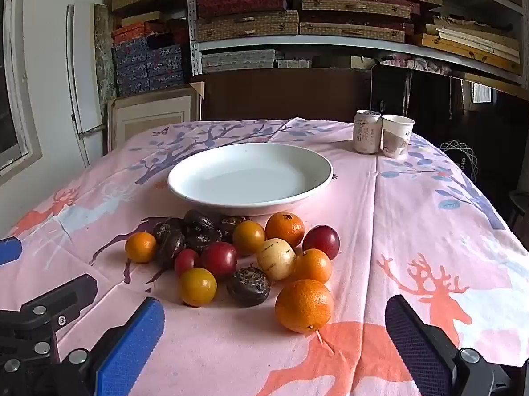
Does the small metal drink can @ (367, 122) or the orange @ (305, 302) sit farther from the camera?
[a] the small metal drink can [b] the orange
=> [a] the small metal drink can
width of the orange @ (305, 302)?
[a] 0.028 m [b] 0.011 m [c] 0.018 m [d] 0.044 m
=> [d] 0.044 m
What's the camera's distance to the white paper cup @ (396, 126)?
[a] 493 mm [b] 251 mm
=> [a] 493 mm
